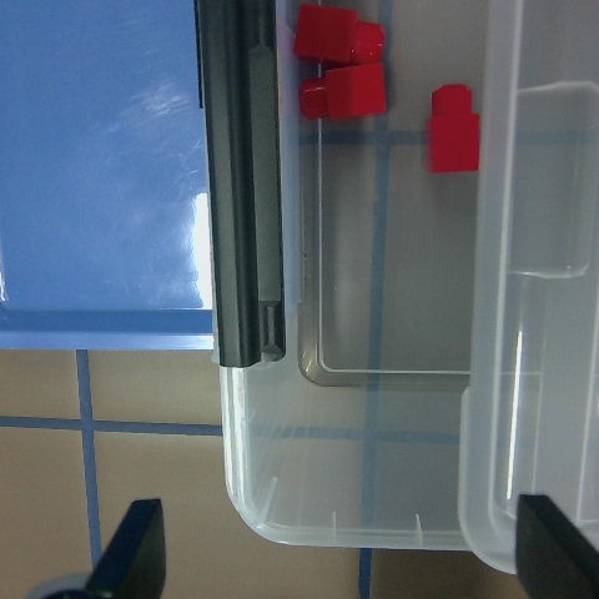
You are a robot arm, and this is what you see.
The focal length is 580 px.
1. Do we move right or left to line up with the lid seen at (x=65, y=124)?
Left.
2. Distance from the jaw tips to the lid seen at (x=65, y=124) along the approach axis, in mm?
296 mm.
